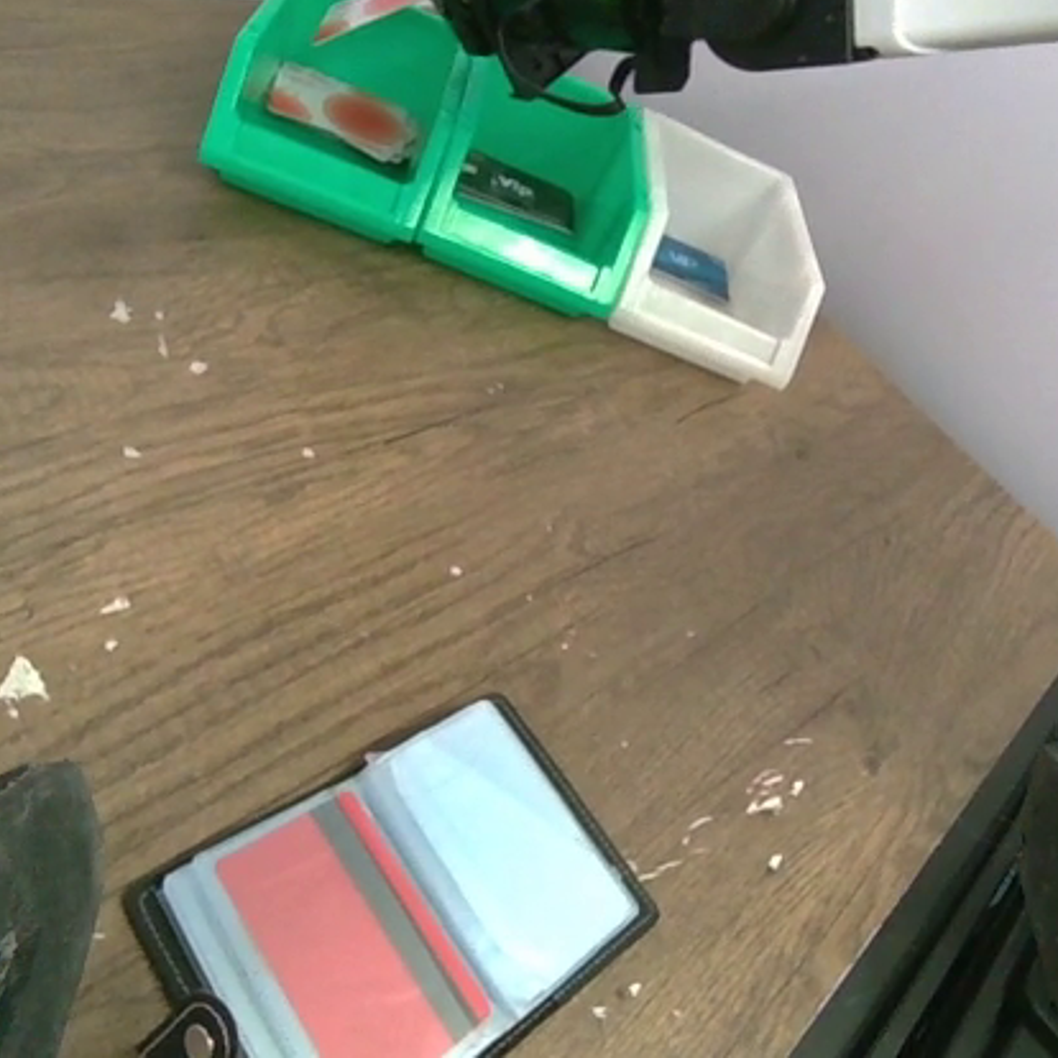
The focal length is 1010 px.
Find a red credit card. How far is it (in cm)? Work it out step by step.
Location: (359, 954)
Edge pixels: (281, 987), (424, 902)
Size in the image = √((424 - 281)² + (987 - 902)²) = 166 px
True size ≈ 5.1 cm
Depth = focal length · true size / size in the image = 1010 · 5.1 / 166 = 31.0 cm
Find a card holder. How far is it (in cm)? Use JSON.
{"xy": [428, 903], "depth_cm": 32.8}
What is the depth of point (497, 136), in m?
0.693
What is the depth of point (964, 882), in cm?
44.8
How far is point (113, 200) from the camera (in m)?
0.512
